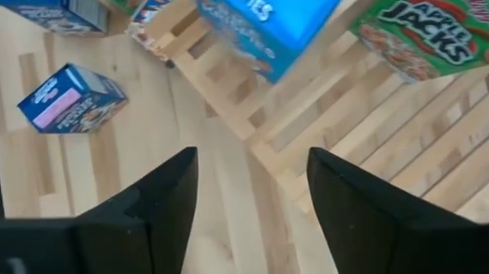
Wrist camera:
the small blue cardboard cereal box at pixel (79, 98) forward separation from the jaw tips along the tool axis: 199 millimeters
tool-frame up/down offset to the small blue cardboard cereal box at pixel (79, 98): down by 42 millimeters
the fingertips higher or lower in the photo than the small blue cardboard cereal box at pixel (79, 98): lower
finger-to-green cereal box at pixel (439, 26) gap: 151 millimeters
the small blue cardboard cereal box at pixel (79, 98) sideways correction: left by 162 millimeters
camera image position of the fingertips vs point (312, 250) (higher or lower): higher
